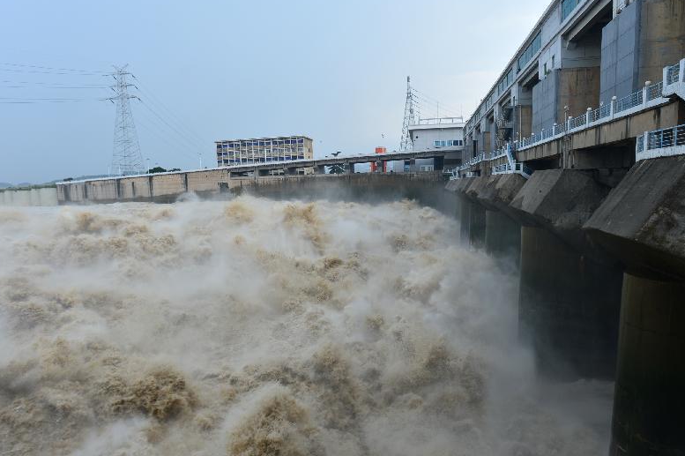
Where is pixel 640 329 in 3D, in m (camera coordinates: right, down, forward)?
(4.51, 1.53, 6.66)

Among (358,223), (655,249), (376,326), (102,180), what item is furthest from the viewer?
(102,180)

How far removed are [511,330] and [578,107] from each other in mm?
9213

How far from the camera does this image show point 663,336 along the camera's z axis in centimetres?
642

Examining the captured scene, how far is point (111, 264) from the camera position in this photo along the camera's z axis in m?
16.4

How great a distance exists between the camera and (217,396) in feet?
32.1

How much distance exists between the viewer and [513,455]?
8.44 m

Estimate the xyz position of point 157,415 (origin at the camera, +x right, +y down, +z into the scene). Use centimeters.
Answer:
(-373, 378, 881)

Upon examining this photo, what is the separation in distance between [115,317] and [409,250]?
59.6ft

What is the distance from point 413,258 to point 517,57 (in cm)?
1296

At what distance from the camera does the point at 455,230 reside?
3530 centimetres

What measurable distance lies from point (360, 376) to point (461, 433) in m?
2.97

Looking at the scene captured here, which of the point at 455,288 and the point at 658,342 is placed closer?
the point at 658,342

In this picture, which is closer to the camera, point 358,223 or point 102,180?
point 358,223

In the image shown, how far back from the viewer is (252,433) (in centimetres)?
823

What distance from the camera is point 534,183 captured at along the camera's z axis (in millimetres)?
12554

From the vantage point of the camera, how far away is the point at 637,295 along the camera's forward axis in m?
6.70

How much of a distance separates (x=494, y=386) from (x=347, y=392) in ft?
12.5

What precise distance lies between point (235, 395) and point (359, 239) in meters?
17.5

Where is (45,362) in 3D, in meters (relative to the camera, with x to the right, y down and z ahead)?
(-6.67, 3.01, 9.81)

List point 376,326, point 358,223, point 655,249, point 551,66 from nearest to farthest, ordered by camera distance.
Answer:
point 655,249 → point 376,326 → point 551,66 → point 358,223

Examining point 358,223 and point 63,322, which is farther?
point 358,223

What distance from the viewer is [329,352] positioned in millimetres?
11919
